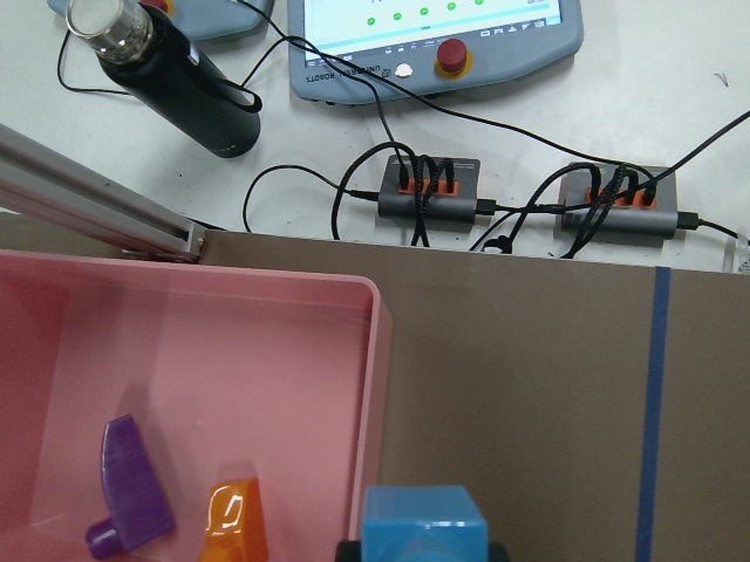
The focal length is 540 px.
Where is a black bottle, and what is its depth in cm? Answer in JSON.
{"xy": [147, 55], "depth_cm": 43.2}
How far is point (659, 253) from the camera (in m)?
0.492
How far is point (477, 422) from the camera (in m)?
0.405
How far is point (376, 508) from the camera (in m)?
0.148
